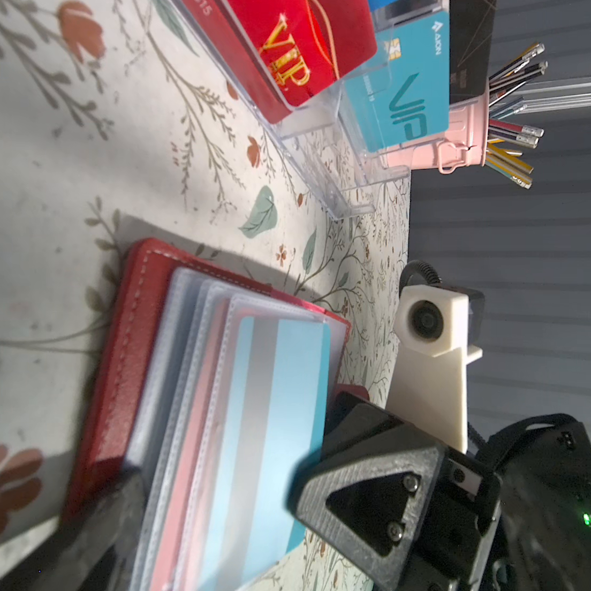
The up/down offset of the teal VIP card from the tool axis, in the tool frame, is 3.3 inches up.
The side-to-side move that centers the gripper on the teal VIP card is 1.9 inches to the right.
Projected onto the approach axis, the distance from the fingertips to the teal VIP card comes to 6.5 inches.
